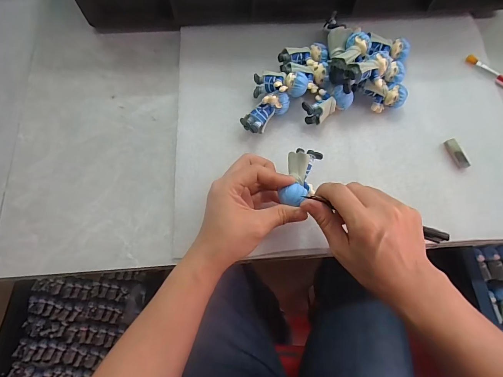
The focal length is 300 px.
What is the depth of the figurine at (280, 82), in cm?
35.7
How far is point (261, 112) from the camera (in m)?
0.342
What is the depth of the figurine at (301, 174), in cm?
29.9
